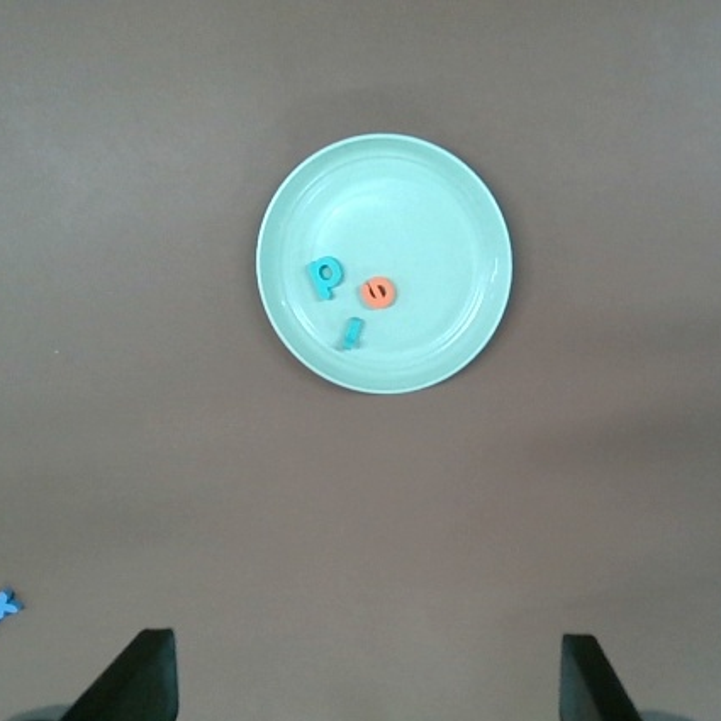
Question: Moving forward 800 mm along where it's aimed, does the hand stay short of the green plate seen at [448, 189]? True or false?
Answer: false

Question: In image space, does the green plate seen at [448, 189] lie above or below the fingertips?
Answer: In the frame, the green plate seen at [448, 189] is above the fingertips.

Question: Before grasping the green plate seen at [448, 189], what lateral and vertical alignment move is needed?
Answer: Correction is 38 mm right and 190 mm up.

